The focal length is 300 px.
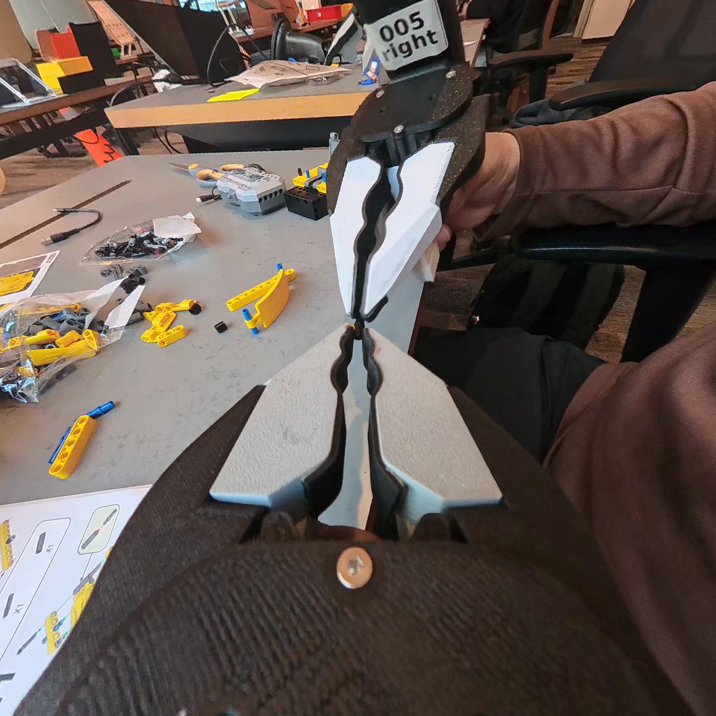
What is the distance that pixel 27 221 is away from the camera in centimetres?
47.7

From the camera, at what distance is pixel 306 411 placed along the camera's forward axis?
86 millimetres

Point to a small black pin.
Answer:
[358, 324]

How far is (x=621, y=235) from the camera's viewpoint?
0.285m

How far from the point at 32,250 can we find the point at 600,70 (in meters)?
1.436

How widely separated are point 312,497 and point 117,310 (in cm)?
29.0

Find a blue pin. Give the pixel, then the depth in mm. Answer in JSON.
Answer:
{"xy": [101, 410], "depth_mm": 207}

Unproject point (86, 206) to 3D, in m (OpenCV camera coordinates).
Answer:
(-0.450, -0.251, 0.499)

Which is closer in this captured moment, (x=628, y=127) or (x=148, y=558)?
(x=148, y=558)

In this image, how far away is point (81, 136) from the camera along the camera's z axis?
8.535 feet

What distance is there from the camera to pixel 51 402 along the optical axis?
22.2cm

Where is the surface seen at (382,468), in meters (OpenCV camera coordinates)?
(0.006, 0.026, 0.071)

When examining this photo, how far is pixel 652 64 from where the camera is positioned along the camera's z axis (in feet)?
2.490

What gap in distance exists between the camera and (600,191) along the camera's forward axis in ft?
0.851

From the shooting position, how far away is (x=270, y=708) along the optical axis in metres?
0.037

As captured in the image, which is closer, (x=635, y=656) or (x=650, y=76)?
(x=635, y=656)

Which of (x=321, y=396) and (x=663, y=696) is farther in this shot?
(x=321, y=396)

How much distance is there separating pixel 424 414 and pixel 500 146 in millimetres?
241

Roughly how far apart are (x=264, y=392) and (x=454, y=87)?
7.63 inches
